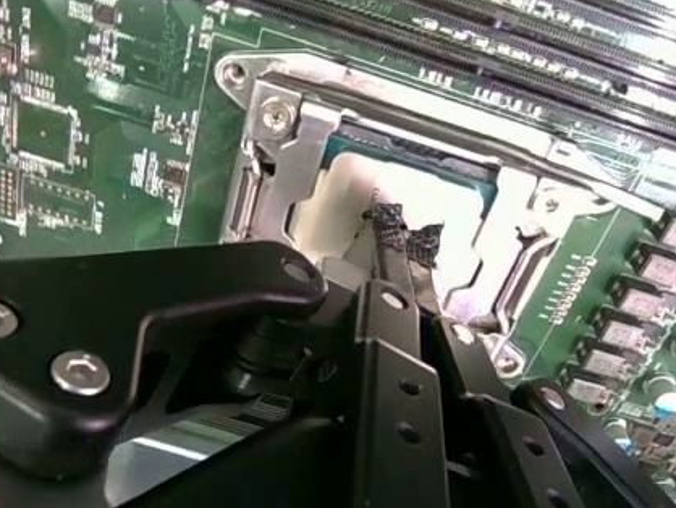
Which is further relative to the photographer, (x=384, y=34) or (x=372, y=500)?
(x=384, y=34)

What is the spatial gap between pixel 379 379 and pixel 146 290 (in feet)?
0.11

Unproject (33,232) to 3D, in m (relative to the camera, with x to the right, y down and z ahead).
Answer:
(-0.086, -0.006, 0.181)

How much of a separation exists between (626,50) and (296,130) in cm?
7.5

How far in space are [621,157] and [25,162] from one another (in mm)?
152

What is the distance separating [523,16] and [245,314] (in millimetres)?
91

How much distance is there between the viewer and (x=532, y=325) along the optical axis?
0.18 m

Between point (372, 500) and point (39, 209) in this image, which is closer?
point (372, 500)

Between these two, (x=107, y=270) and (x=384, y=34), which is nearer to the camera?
(x=107, y=270)

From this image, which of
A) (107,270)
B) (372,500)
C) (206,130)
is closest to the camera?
(372,500)

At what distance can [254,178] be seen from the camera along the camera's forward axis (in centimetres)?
16.0

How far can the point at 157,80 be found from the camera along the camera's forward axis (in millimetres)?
158

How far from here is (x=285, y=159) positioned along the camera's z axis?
0.16 meters

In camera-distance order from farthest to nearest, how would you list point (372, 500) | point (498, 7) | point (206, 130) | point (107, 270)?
point (206, 130), point (498, 7), point (107, 270), point (372, 500)

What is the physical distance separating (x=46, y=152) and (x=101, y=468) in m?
0.12

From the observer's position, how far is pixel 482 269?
166 millimetres

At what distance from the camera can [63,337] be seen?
75 mm

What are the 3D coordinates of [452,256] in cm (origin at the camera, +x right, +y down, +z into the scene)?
(2.9, 0.1, 16.5)

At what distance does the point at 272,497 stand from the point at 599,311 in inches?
5.14

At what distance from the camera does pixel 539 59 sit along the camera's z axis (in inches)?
5.72

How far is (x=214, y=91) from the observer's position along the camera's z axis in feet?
0.52

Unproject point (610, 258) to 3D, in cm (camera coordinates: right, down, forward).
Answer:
(7.1, 0.1, 16.7)

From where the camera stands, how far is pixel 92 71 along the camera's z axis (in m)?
0.16
